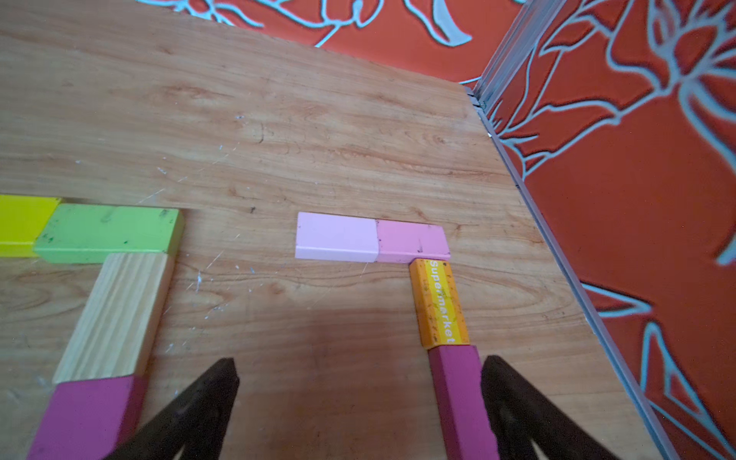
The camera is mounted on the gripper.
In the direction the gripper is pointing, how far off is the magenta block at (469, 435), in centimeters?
Around 1.6cm forward.
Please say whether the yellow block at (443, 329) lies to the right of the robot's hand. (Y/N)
Y
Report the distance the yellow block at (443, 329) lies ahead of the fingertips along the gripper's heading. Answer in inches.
2.4in from the fingertips.
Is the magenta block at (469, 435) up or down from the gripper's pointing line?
Move the gripper down.
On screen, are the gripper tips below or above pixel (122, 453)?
The gripper tips appear above pixel (122, 453) in the image.
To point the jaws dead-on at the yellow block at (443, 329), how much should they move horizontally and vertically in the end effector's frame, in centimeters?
Go 5.3cm right and 4.5cm down.
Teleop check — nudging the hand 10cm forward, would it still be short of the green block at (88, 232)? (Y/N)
N
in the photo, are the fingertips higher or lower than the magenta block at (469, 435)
In the photo, the fingertips appear higher than the magenta block at (469, 435).
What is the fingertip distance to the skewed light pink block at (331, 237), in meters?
0.104m.
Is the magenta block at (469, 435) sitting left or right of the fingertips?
Right, as far as I can tell.
